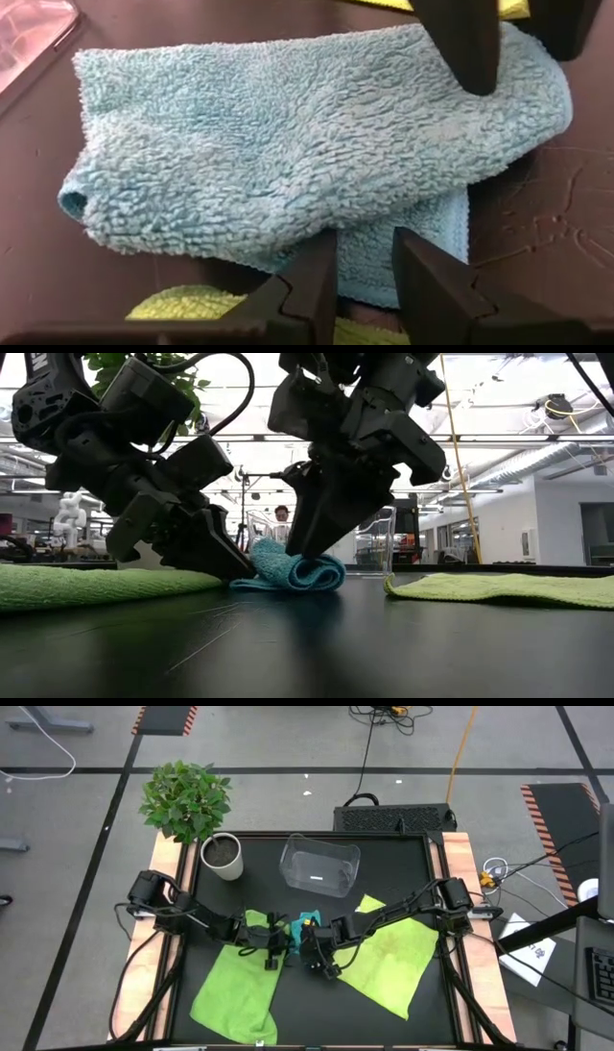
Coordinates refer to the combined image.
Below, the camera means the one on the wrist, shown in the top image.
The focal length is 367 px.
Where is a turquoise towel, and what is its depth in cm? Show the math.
Pixel: (306, 146)
Endpoints: (74, 166), (507, 166)
Size in pixels = 507 − 74 = 433 px
Real size ≈ 13.2 cm
Depth = focal length × real size ÷ size in pixels = 367 × 13.2 ÷ 433 = 11.2 cm
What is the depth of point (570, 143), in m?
0.130
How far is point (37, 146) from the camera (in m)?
0.165
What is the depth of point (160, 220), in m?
0.104
